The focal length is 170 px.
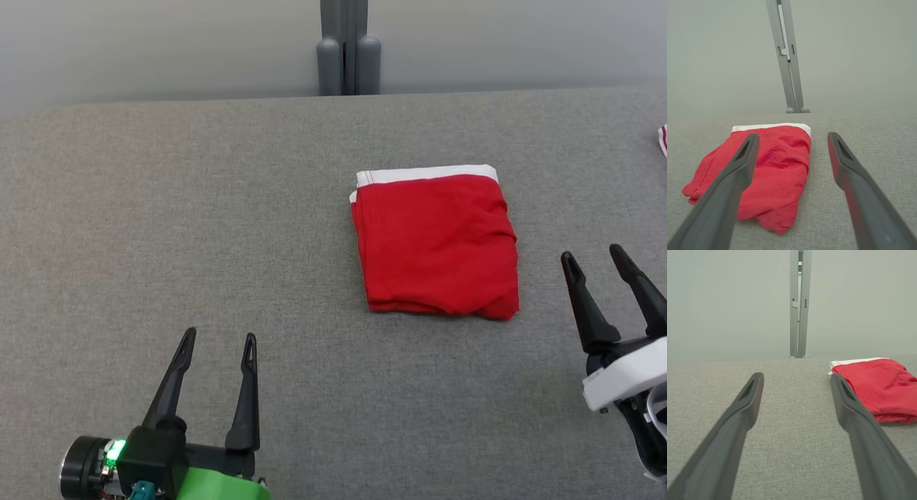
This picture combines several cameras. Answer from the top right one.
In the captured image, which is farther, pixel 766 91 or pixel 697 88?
pixel 697 88

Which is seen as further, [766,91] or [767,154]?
[766,91]

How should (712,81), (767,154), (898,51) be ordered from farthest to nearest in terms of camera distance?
(712,81), (898,51), (767,154)

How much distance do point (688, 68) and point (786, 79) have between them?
0.494 m

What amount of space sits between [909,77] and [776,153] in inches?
23.71

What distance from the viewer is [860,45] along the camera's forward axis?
59.0 centimetres

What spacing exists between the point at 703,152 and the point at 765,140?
0.166 metres

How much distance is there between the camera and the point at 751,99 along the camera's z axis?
32.22 inches

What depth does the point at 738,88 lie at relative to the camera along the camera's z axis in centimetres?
80.3

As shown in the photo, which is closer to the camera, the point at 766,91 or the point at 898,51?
the point at 898,51

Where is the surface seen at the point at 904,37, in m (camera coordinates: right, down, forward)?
(0.361, -0.280, 0.549)

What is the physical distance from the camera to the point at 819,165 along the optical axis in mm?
272

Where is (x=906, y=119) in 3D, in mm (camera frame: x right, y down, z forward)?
(233, -12, 352)

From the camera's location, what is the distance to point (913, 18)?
516 millimetres

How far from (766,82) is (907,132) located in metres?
0.581

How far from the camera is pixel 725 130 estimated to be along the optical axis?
424mm

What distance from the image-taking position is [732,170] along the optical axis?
0.260 feet

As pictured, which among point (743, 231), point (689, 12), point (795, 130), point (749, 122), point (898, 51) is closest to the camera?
point (743, 231)

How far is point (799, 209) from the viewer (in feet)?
0.709

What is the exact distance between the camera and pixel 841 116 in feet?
1.333

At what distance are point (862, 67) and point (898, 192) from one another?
1.710 ft

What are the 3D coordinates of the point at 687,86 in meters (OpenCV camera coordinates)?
(-0.544, -0.199, 0.869)

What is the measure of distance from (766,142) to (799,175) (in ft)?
0.251
